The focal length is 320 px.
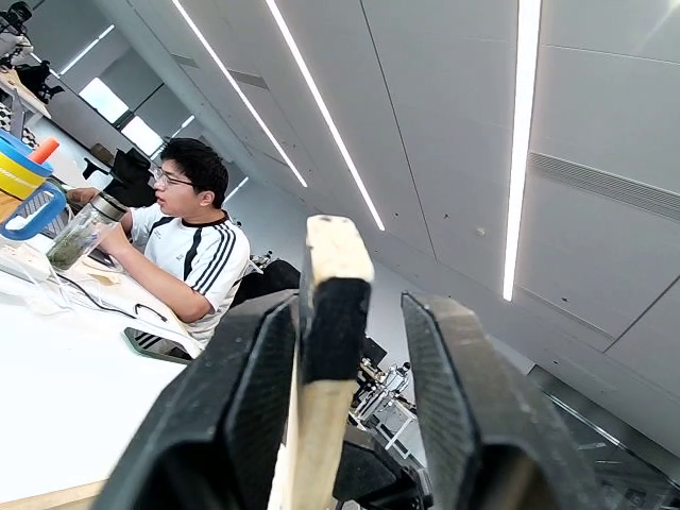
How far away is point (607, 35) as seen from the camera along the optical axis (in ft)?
4.913

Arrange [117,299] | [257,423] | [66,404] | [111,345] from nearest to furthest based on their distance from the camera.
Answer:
[257,423], [66,404], [111,345], [117,299]

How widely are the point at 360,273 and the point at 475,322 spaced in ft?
0.093

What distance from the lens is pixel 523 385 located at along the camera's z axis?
5.8 cm

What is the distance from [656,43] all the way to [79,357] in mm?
2331

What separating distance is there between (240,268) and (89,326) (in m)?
0.566

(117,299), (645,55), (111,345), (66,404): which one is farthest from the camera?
(645,55)

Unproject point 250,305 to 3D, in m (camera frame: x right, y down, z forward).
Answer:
(-0.025, 0.007, 0.082)

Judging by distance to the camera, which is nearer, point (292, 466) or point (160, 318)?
point (292, 466)

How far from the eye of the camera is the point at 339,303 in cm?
7.8

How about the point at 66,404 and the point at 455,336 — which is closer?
the point at 455,336

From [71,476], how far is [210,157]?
3.193ft

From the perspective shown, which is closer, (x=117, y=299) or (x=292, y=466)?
(x=292, y=466)

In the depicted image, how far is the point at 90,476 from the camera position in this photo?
0.341m

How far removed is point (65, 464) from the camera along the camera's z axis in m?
0.330

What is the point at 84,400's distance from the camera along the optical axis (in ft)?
1.391

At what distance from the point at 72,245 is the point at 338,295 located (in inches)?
32.33

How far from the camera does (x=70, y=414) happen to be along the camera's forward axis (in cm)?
38.8

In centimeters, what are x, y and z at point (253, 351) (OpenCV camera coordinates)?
(-1.9, 1.5, 6.5)

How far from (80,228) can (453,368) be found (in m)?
0.840

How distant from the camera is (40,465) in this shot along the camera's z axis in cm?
30.9

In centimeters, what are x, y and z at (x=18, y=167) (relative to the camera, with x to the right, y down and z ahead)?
(-40.0, -13.5, 38.6)

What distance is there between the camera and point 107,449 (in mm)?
387
